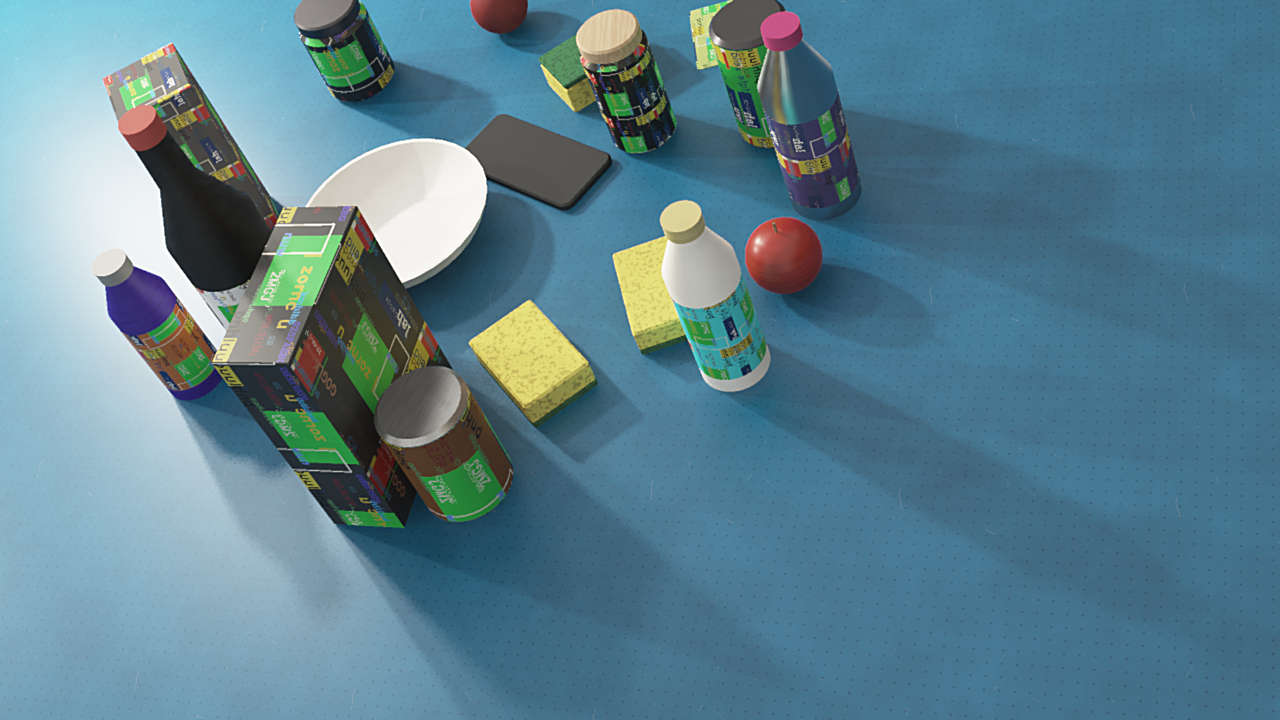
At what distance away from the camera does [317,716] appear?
3.988 ft

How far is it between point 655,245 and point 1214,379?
1.486ft

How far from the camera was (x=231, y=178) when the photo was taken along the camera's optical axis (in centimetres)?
148.1

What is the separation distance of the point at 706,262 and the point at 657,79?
0.30 meters

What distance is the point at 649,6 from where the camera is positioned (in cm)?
161.8

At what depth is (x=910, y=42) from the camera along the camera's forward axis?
1485mm

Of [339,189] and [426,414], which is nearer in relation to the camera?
[426,414]

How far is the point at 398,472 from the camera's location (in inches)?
50.82

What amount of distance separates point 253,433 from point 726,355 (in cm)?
42.4

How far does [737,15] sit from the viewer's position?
138.2cm

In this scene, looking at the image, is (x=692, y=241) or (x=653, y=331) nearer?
(x=692, y=241)

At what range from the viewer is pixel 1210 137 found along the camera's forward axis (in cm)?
132.2

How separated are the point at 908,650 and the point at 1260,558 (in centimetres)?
23.6

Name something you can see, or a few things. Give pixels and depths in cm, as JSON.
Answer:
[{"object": "bottle", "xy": [712, 301], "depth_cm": 121.5}]

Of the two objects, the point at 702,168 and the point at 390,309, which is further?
the point at 702,168

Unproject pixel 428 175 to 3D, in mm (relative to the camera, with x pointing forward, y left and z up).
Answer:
(1530, 194, 169)

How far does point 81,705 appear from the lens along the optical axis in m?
1.28

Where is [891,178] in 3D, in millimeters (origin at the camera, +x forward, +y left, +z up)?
(1389, -210, 151)
